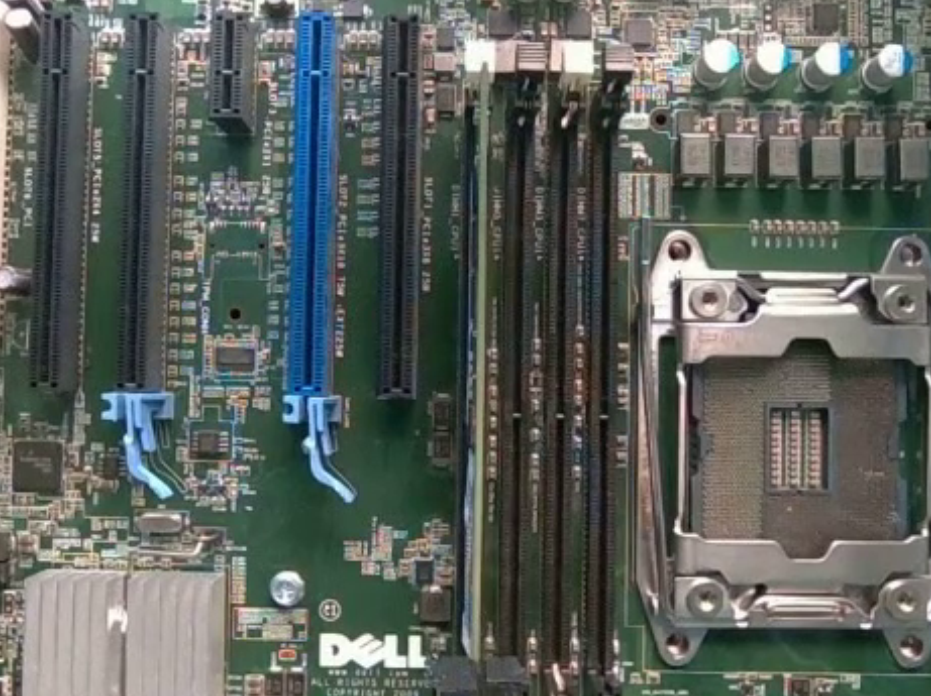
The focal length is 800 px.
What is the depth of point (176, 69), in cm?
19.5
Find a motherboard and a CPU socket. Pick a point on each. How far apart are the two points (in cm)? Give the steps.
Motherboard: at (384, 295), depth ~ 18.8 cm
CPU socket: at (796, 462), depth ~ 18.8 cm
Offset across the image ~ 10.6 cm
Depth offset = 18.8 - 18.8 = 0.0 cm
Distance = sqrt(offset across the image**2 + depth offset**2) = sqrt(10.6**2 + 0.0**2) = 10.6 cm
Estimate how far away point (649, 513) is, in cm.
18.8
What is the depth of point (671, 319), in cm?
18.9
